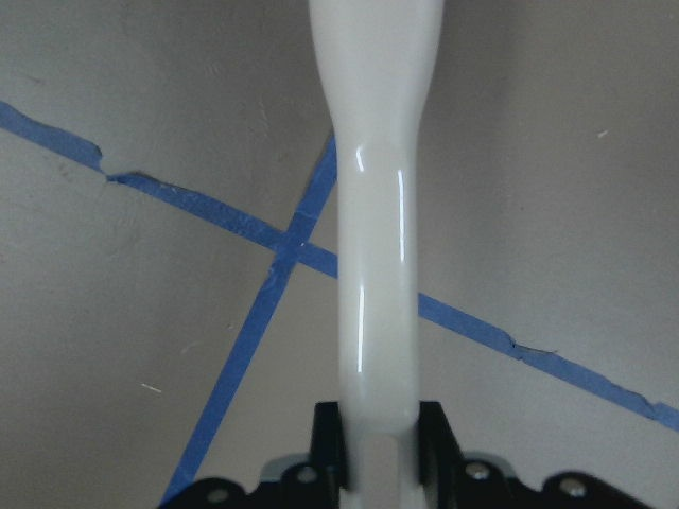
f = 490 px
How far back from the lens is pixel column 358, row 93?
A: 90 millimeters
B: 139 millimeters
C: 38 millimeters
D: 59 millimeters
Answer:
B: 139 millimeters
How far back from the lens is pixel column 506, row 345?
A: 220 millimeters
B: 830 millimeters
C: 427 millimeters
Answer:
A: 220 millimeters
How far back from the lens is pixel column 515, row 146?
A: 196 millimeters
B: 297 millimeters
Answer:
A: 196 millimeters
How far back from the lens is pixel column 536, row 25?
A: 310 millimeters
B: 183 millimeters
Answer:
B: 183 millimeters
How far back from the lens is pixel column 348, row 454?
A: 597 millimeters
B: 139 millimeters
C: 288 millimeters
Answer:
B: 139 millimeters
